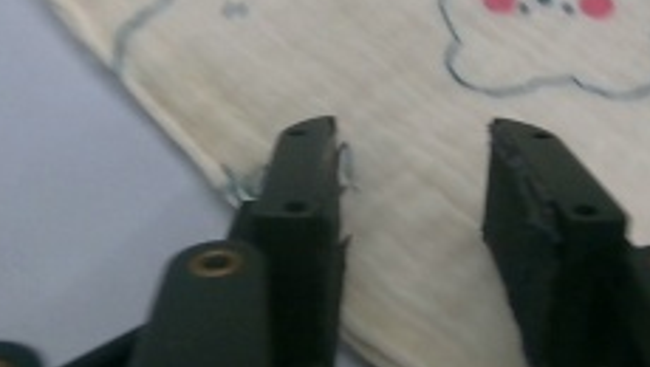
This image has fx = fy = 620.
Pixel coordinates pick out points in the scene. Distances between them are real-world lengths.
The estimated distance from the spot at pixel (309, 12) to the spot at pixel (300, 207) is 4.2 in.
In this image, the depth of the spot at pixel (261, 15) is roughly 7.1 in.
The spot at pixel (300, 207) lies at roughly 3.5 in from the camera.
